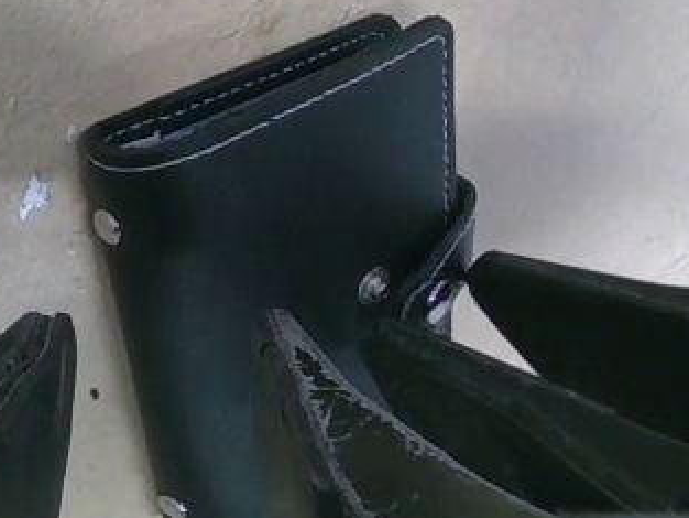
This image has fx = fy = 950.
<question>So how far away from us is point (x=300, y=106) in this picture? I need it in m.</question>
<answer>0.167 m</answer>
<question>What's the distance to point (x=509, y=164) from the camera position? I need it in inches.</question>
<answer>9.8 in</answer>
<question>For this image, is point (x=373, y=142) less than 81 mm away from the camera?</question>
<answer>No</answer>
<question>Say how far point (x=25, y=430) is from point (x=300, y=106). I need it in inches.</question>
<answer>3.3 in</answer>
